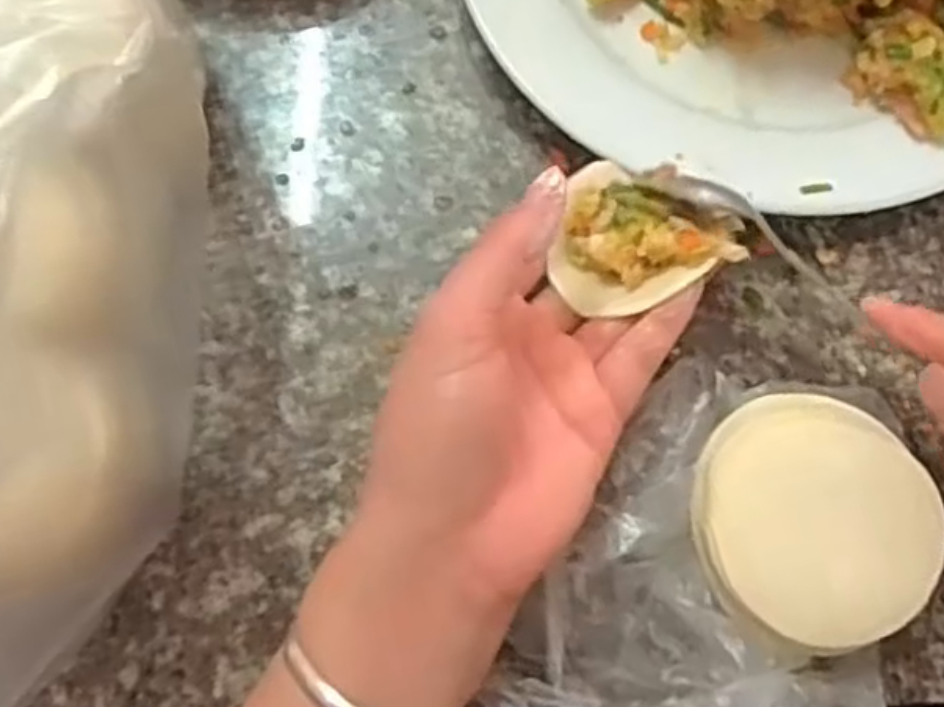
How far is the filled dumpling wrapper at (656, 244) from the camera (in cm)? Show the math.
Edges: (547, 256), (747, 256)
True size ≈ 6.5 cm
Size in the image = 747 - 547 = 200 px
Focal length ≈ 1000 px
Depth = focal length · true size / size in the image = 1000 · 6.5 / 200 = 32.5 cm
